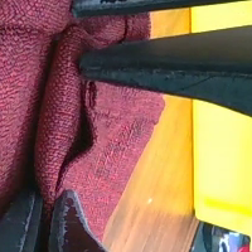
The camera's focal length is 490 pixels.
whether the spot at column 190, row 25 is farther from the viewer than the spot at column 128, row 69 Yes
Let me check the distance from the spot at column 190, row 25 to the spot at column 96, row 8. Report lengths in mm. About 202 mm
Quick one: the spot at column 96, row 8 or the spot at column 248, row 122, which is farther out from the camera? The spot at column 248, row 122
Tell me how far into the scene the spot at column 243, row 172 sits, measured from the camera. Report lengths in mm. About 372 mm
